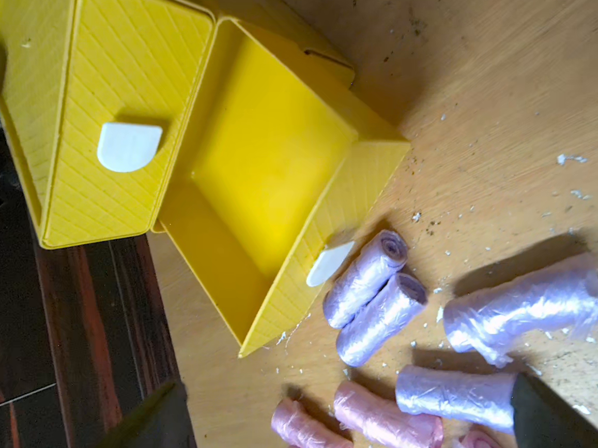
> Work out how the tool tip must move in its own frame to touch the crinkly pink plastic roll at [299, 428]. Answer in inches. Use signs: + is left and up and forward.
2, -12, 7
